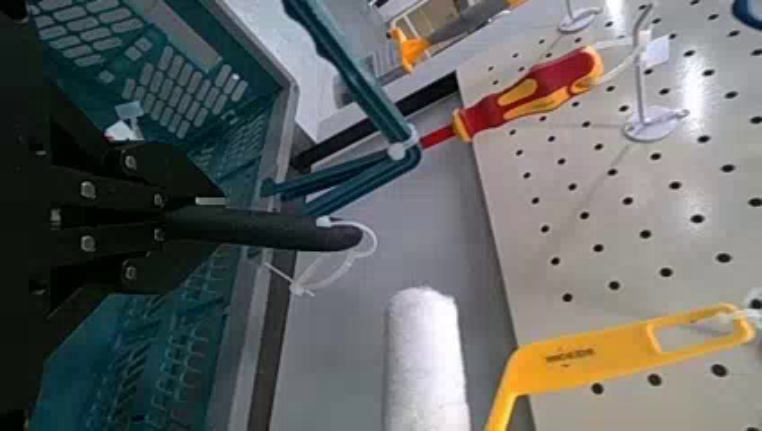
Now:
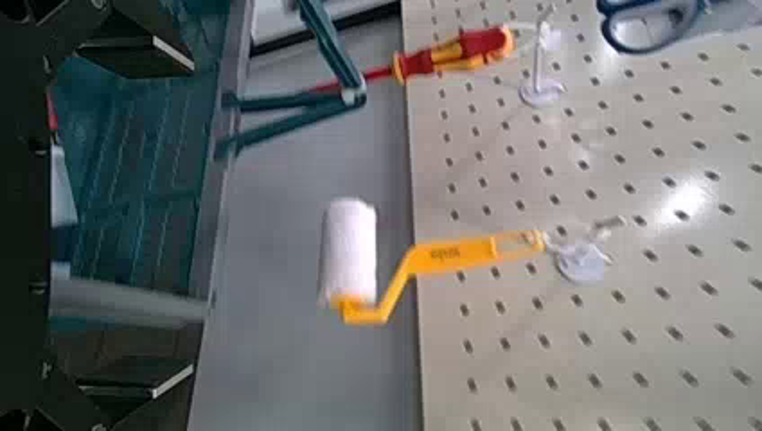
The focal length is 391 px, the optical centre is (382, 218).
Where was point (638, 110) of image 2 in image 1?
out of view
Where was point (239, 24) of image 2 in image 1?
[283, 110]
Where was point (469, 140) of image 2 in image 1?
[566, 199]
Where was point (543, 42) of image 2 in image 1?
[645, 54]
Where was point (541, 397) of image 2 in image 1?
out of view
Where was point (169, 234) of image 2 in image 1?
[194, 354]
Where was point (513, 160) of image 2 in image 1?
[635, 213]
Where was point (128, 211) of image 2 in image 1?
[159, 328]
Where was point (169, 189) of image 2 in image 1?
[201, 297]
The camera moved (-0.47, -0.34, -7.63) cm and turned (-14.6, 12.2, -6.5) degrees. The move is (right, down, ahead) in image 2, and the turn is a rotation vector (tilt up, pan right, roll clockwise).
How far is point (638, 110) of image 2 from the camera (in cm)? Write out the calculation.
Same point in image 1: out of view, so can't triangulate
Depth by eye ≈ 34.1 cm
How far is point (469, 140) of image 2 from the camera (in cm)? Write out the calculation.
Same point in image 1: (566, 199)
Lens distortion: small
Without the rotation = (566, 199) rotated by (14.6, -12.2, 6.5) degrees = (483, 117)
Shift in y = 117 − 140 = -23 px
Pixels from centre = 117 − 218 = -101 px
Depth = (focal length × move down − pixels from centre × move ahead) / shift = (391 × (-0.34) − (-101) × (-7.63)) / (-23) = (-132.94 − 770.63) / (-23) = -903.57 / (-23) = 39.3 cm
